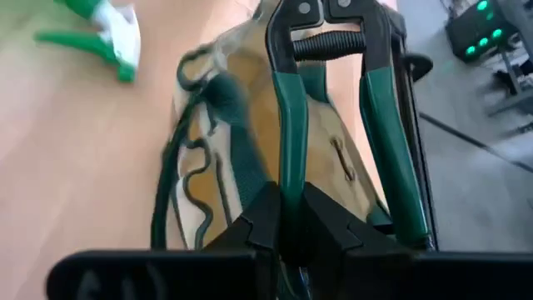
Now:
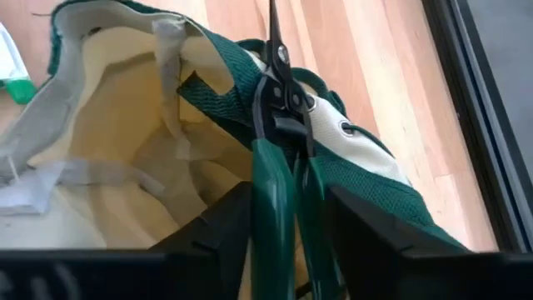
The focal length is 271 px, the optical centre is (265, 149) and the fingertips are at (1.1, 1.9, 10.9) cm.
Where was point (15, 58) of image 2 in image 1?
[136, 50]
